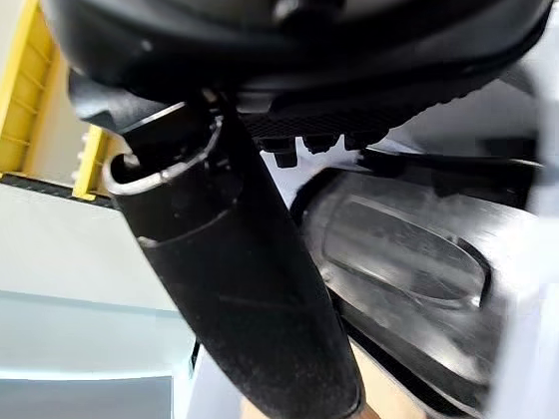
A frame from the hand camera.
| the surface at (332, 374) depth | 0.078 meters |
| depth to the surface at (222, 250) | 0.062 meters |
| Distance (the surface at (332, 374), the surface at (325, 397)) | 0.008 meters |
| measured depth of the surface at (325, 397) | 0.080 meters |
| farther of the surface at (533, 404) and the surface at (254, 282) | the surface at (533, 404) |
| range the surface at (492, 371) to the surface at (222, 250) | 0.177 meters |
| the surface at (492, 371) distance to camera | 0.159 meters |
